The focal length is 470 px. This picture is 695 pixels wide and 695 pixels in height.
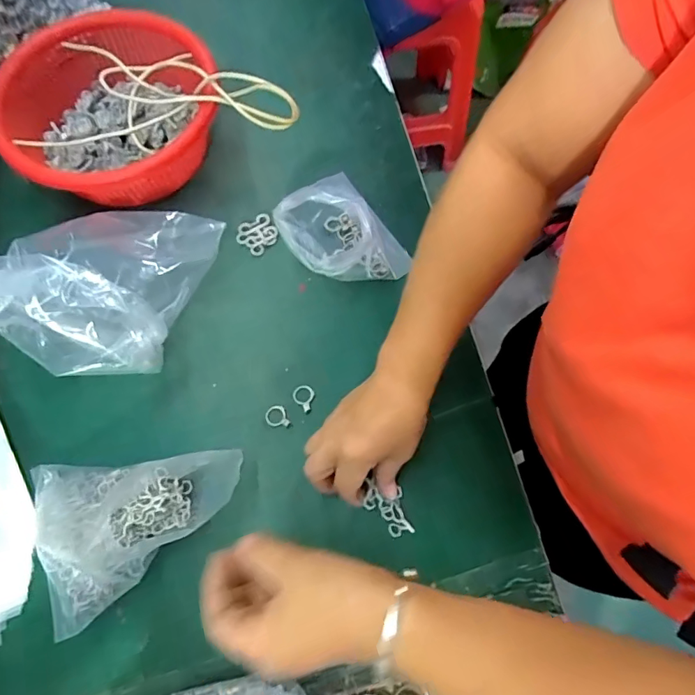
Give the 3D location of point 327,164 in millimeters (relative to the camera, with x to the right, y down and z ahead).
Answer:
(-24, -213, 549)

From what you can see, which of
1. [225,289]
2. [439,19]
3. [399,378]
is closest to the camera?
[399,378]

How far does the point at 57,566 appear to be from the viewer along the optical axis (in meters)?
0.379

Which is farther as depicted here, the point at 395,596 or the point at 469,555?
the point at 469,555

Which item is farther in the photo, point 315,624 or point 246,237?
point 246,237

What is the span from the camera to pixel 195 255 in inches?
18.60

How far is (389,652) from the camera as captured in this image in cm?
24.1

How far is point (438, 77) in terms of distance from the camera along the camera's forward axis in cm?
137.5

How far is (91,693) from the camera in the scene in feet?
1.210

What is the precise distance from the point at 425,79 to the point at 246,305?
3.936 feet

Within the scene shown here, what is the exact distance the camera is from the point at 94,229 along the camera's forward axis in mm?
442

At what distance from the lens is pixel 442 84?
4.568 ft

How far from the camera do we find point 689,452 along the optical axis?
195 mm

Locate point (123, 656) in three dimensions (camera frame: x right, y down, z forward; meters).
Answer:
(-0.184, 0.253, 0.379)

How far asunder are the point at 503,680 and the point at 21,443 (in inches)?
17.24

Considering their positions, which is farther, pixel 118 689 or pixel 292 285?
pixel 292 285

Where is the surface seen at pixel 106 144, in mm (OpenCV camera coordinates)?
(-261, -219, 509)

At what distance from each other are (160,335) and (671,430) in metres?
0.388

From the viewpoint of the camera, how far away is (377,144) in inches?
22.37

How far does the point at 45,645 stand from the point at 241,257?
39.0 cm

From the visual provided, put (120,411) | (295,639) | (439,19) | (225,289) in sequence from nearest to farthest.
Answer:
(295,639) → (120,411) → (225,289) → (439,19)

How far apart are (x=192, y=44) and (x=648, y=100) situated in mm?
479

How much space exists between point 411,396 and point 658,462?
7.02 inches
